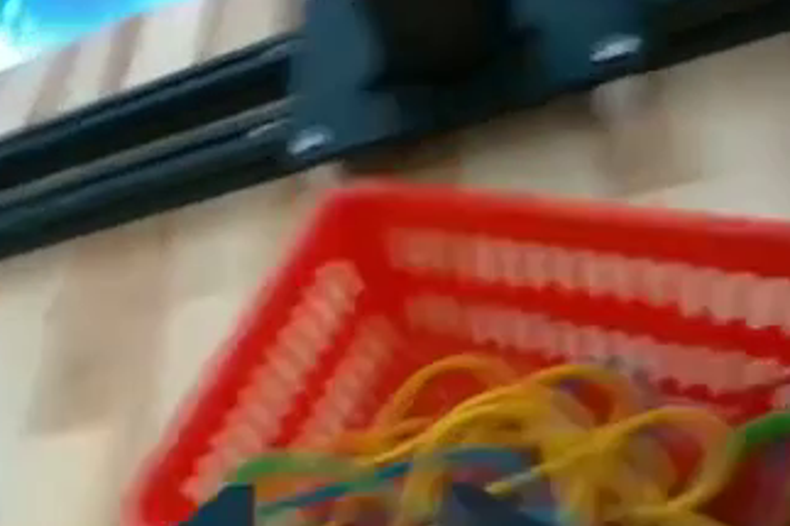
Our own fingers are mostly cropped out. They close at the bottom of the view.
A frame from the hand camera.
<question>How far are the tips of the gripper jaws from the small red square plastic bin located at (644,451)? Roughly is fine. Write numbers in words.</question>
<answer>Eleven centimetres</answer>
